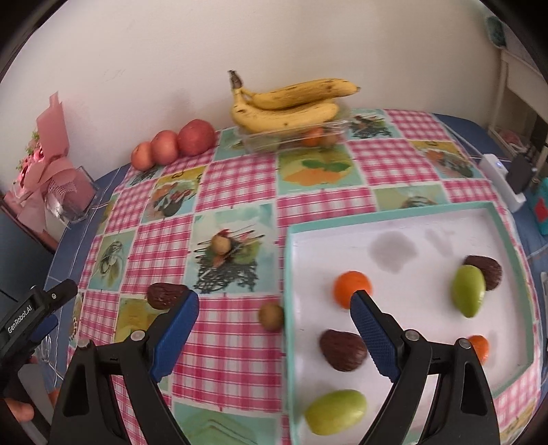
Depth estimate for the spot at (217, 94), please. Reply in plain English.
Close to 36.3 centimetres.

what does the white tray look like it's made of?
smooth white plastic

What distance separates the spot at (287, 170) from the camera? Reply in plain English.
29.4 centimetres or so.

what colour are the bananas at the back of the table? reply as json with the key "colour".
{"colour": "yellow"}

I need to know which is nearer the camera, the spot at (381, 241) or the small brown fruit at pixel (271, 317). Reply in plain English.
The small brown fruit at pixel (271, 317) is nearer.

How far is the white tray at pixel (377, 216) from the spot at (381, 241)? Reply in plain English.
Close to 2.9 centimetres.

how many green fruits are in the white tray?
there are two green fruits in the white tray.

